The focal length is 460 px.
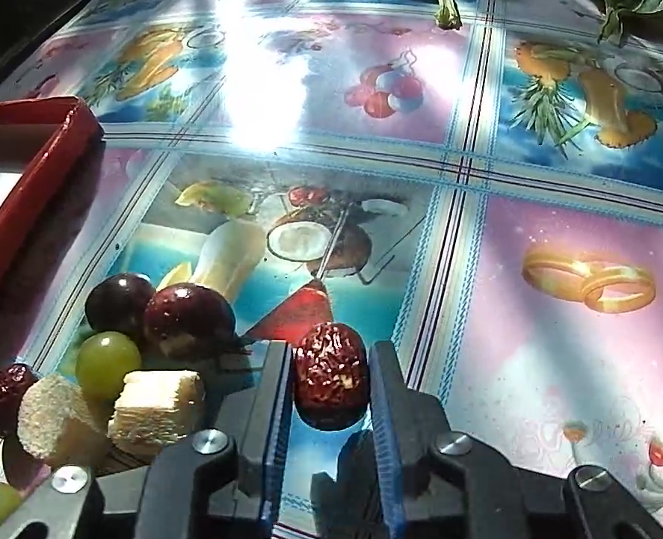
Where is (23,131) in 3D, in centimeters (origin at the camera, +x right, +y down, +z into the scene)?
(-20.2, -8.7, 24.2)

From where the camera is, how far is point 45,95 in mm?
293

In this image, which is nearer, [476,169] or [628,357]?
[628,357]

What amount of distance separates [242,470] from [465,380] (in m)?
0.081

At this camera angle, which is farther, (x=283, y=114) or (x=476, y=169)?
(x=283, y=114)

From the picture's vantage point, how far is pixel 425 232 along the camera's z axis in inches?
6.52

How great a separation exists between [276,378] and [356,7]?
271mm

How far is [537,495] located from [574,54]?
0.244 m

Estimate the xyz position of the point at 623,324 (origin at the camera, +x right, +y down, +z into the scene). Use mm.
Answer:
(99, 20, 133)

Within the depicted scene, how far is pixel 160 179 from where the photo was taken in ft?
0.671

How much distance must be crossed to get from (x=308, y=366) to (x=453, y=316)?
5.7 cm

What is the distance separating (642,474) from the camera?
0.347 feet

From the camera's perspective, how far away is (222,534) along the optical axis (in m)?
0.067

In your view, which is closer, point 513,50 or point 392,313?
point 392,313

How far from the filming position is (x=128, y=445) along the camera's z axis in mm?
118

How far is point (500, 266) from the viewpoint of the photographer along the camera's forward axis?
153mm

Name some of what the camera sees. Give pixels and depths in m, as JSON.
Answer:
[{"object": "red date", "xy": [330, 375], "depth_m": 0.110}, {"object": "fruit-print tablecloth", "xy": [593, 213], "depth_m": 0.158}]

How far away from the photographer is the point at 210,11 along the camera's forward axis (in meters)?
0.313
